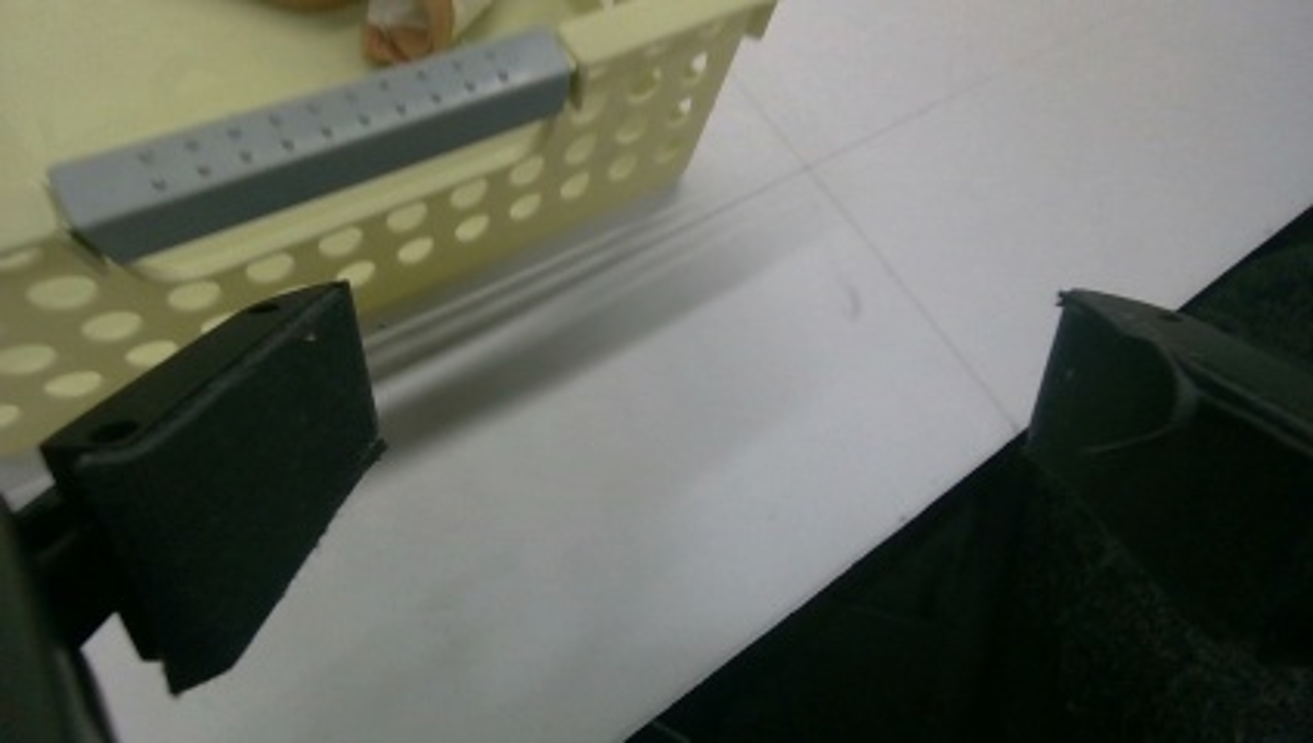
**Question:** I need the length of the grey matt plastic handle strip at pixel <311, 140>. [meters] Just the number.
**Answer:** 0.077

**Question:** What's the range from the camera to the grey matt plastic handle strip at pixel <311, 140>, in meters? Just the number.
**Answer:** 0.100

